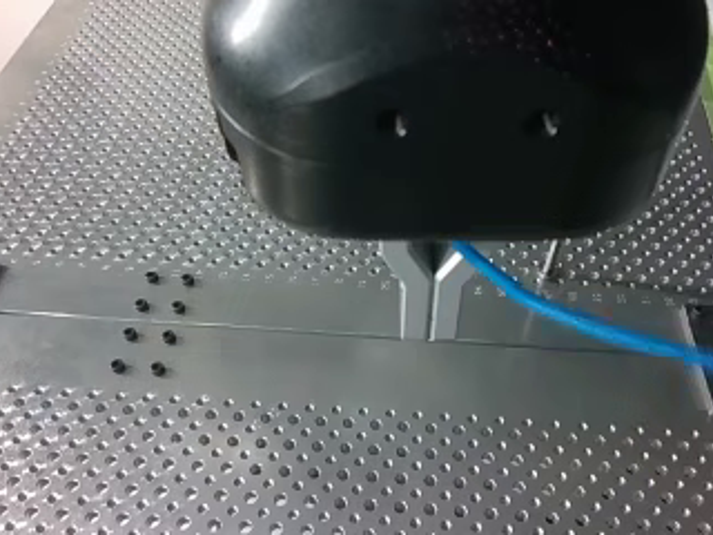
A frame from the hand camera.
Let me know whether pixel [698, 371] is farther from the camera than 20 centimetres.
A: No B: Yes
B
Say whether pixel [12, 462] sits closer to the lens than pixel [596, 313] does.
A: No B: Yes
B
Estimate the camera's range to pixel [682, 504].
A: 44.4 centimetres B: 68.6 centimetres C: 28.8 centimetres D: 105.9 centimetres
A
How far from the camera would you say pixel [54, 438] is?
A: 103.1 centimetres B: 48.2 centimetres
B
